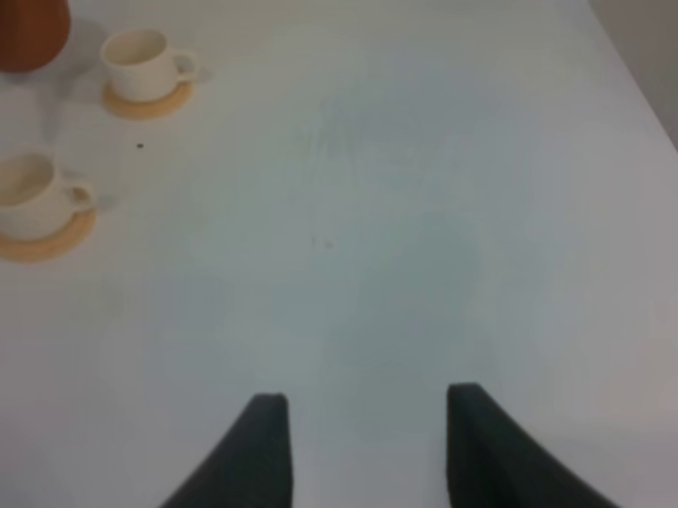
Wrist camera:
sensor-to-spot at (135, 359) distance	14.5 inches.
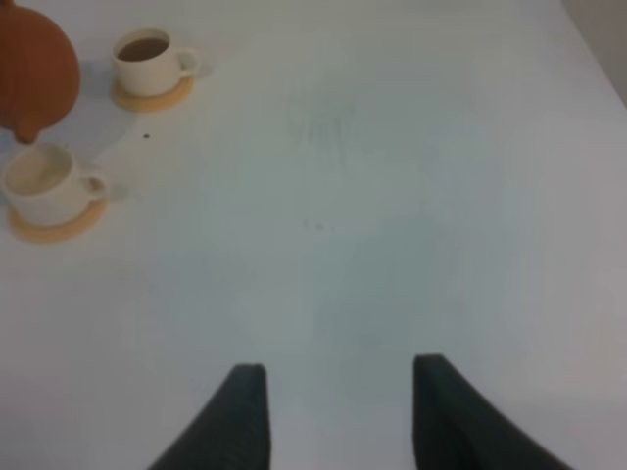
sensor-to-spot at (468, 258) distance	15.6 inches.
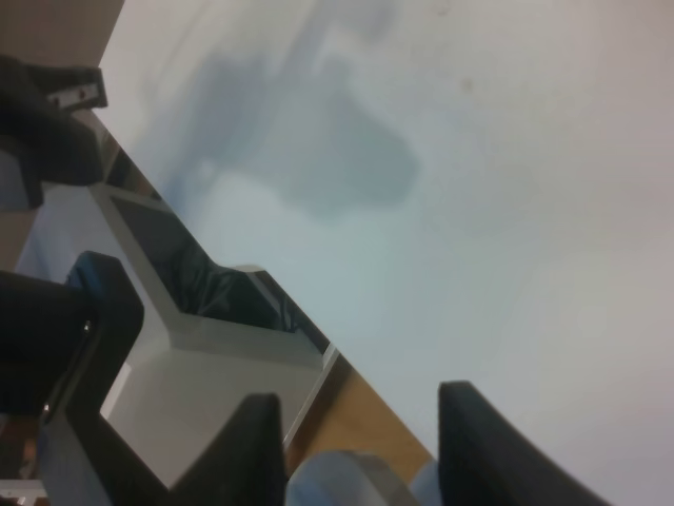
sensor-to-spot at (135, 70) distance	25.2 inches.
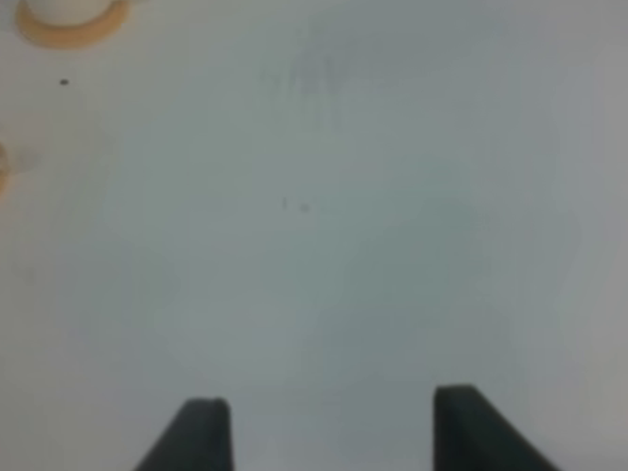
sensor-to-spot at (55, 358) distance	14.5 inches.
